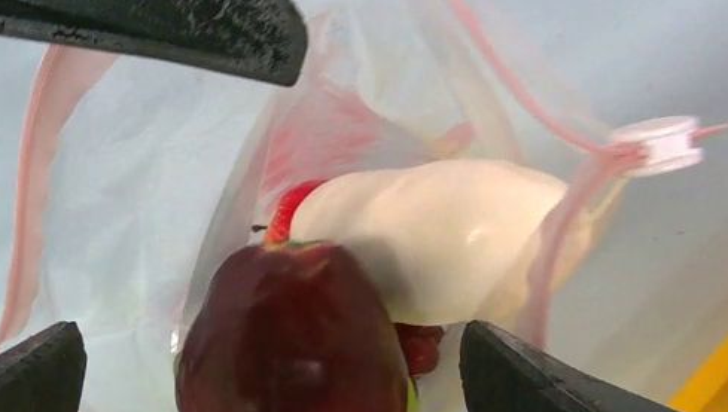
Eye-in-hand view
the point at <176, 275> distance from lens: 404 mm
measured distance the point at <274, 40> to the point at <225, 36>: 10 mm
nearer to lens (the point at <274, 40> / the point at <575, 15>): the point at <274, 40>
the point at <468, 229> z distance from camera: 201 mm
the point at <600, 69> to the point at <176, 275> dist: 340 mm
